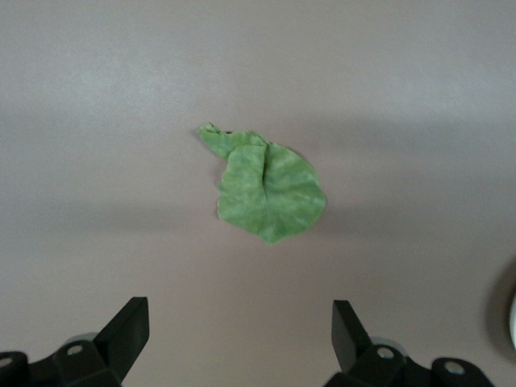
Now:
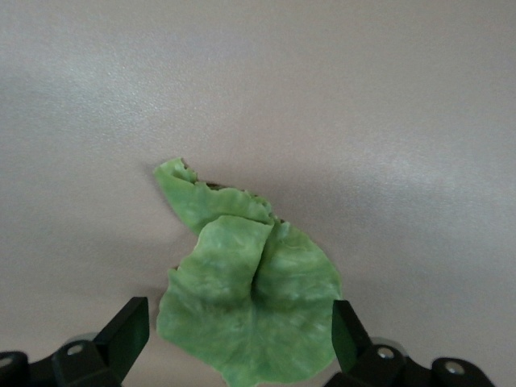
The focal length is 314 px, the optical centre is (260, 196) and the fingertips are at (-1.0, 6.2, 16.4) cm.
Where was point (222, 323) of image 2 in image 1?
[251, 205]
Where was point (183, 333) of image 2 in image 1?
[232, 215]
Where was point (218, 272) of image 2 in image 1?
[242, 176]
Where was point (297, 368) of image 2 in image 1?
[299, 222]
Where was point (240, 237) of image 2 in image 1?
[249, 155]
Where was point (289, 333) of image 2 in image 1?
[290, 203]
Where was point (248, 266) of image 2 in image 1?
[256, 170]
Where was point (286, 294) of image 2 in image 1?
[283, 183]
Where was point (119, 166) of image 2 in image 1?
[178, 134]
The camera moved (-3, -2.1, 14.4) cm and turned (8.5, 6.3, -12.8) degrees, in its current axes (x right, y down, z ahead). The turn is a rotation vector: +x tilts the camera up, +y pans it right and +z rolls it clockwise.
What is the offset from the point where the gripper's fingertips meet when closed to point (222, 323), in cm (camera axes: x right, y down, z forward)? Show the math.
Match in image 1: (251, 205)
Lens distortion: small
Without the rotation = (251, 205) rotated by (-8.5, -6.3, 12.8) degrees = (209, 246)
Disparity in y = 246 - 323 = -77 px
Pixels from centre = 246 - 196 = 50 px
Depth = (focal length × move down - pixels from centre × move ahead) / disparity = (314 × (-2.1) - 50 × 14.4) / (-77) = (-659.4 - 720) / (-77) = -1379.4 / (-77) = 17.9 cm
Right of the camera = (x - centre x) × depth / focal length = (222 - 260) × 17.9 / 314 = -2.2 cm
Down from the camera = (y - centre y) × depth / focal length = (323 - 196) × 17.9 / 314 = 7.2 cm
Offset = (right, down, depth) - fingertips = (-2.2, 7.2, 17.9) - (-1.0, 6.2, 16.4) = (-1.2, 1.0, 1.5) cm
Between the fingers? maybe
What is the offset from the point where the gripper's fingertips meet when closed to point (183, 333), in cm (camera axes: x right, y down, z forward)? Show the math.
Match in image 1: (232, 215)
Lens distortion: small
Without the rotation = (232, 215) rotated by (-8.5, -6.3, 12.8) degrees = (187, 252)
Disparity in y = 252 - 333 = -81 px
Pixels from centre = 252 - 196 = 56 px
Depth = (focal length × move down - pixels from centre × move ahead) / disparity = (314 × (-2.1) - 56 × 14.4) / (-81) = (-659.4 - 806.4) / (-81) = -1465.8 / (-81) = 18.1 cm
Right of the camera = (x - centre x) × depth / focal length = (183 - 260) × 18.1 / 314 = -4.4 cm
Down from the camera = (y - centre y) × depth / focal length = (333 - 196) × 18.1 / 314 = 7.9 cm
Offset = (right, down, depth) - fingertips = (-4.4, 7.9, 18.1) - (-1.0, 6.2, 16.4) = (-3.4, 1.7, 1.7) cm
Between the fingers? maybe
